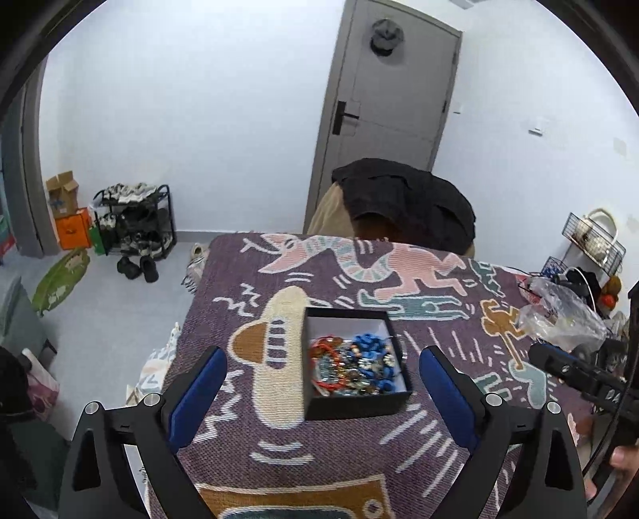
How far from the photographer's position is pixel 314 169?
5.089 feet

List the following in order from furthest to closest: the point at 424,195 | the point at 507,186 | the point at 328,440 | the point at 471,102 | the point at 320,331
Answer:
the point at 471,102 → the point at 507,186 → the point at 424,195 → the point at 320,331 → the point at 328,440

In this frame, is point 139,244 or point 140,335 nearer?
point 140,335

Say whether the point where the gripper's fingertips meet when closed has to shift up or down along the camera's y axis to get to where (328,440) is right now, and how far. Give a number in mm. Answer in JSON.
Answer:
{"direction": "down", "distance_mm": 133}

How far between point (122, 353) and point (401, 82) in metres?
2.32

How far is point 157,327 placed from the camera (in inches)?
43.12

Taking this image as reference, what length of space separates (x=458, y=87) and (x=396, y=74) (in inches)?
18.63

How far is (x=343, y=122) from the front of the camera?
1367 mm

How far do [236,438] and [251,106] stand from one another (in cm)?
164.8

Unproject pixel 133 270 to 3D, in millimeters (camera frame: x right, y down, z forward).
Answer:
(-1258, -52, 1294)

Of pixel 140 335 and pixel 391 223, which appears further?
pixel 140 335

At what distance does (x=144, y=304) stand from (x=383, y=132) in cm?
188.2

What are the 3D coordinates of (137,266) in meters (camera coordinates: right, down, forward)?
(-1.249, -0.074, 1.333)

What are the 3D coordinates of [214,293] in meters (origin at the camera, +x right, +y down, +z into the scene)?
(-0.162, 0.024, 0.346)

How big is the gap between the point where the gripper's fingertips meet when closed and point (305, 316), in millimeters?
148

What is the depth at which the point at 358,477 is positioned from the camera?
0.18m

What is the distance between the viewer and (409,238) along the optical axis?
0.71 metres

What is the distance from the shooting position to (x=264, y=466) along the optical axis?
0.588 feet

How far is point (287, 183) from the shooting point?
159.7 cm

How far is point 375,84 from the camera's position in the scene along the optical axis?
120.7 cm

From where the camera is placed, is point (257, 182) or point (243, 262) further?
point (257, 182)

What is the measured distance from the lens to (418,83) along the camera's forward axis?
120.1 cm

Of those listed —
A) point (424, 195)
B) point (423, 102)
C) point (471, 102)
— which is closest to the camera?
point (424, 195)

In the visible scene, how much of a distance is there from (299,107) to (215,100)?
548 mm

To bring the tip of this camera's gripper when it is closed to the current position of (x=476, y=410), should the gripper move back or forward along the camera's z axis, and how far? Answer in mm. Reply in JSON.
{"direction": "back", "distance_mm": 72}

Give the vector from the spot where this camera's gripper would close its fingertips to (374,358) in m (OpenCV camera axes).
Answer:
(0.058, 0.055, 0.128)

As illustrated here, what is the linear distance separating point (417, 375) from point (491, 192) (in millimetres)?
1272
